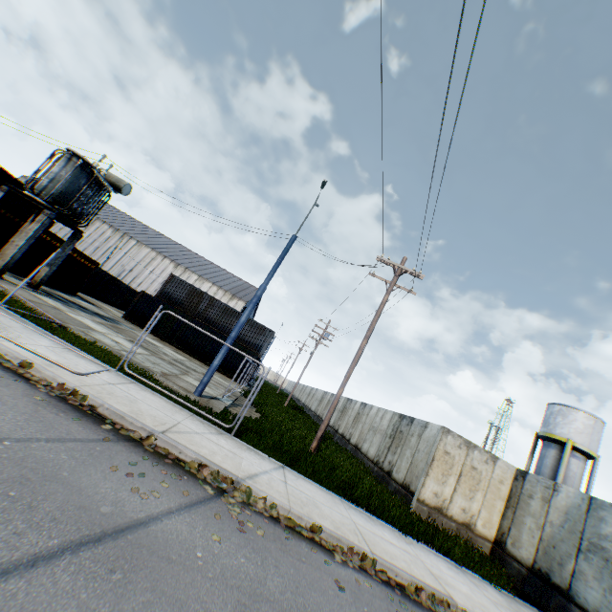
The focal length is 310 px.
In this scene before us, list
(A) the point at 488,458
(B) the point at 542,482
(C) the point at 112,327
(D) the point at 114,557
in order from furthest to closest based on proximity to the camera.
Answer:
(C) the point at 112,327, (A) the point at 488,458, (B) the point at 542,482, (D) the point at 114,557

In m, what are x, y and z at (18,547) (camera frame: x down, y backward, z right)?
(2.00, -2.54, -2.38)

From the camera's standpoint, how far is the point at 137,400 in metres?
7.24

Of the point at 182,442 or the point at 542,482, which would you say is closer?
the point at 182,442

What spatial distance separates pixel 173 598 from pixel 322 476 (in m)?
7.43

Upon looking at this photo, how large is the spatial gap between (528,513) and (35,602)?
14277mm

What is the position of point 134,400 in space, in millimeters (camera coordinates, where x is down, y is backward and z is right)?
(2192, -7121, -3994)

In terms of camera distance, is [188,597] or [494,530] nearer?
[188,597]

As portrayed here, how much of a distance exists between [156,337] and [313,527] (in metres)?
25.4

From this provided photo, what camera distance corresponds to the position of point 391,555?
6.54 m

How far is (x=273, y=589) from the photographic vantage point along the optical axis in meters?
3.77

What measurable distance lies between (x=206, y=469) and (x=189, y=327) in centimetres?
2372

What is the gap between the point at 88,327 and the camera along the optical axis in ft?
43.1

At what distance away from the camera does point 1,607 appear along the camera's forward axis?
2076mm

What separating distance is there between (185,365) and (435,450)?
14.3 metres

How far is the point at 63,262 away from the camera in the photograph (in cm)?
2036

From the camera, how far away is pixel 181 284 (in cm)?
3117

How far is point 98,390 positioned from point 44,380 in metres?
0.95

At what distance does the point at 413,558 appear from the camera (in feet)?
23.3

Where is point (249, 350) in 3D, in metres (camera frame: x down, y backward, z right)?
(4.09, -28.12, -5.23)

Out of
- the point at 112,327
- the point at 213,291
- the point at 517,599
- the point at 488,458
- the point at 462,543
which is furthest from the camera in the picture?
the point at 213,291

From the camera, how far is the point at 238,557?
398 centimetres

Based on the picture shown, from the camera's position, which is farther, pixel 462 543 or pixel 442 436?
pixel 442 436
